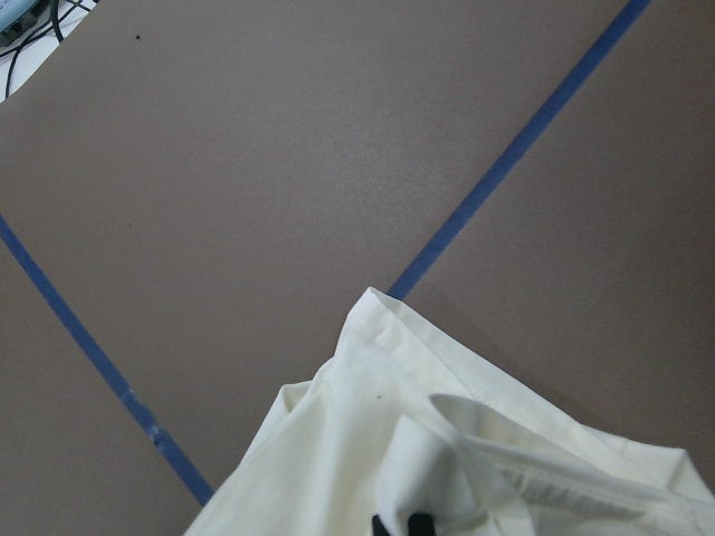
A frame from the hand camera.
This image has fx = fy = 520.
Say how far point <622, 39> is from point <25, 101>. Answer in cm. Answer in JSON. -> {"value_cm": 47.0}
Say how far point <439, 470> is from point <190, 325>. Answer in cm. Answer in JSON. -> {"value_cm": 19.9}
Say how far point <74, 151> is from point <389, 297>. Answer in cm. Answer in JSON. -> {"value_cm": 29.5}
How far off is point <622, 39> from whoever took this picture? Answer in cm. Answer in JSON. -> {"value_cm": 29.3}
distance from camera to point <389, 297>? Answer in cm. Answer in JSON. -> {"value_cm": 27.6}
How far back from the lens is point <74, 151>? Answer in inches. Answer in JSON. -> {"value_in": 16.1}
